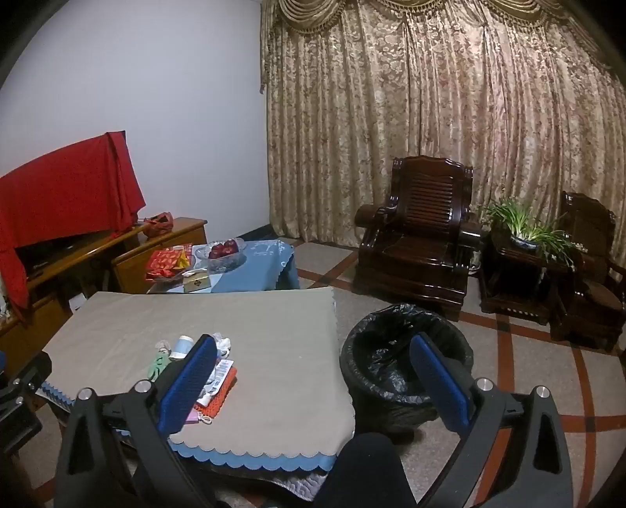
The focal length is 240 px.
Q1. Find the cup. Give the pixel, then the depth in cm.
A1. x=183, y=346, 58 cm

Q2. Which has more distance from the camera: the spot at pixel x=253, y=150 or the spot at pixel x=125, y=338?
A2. the spot at pixel x=253, y=150

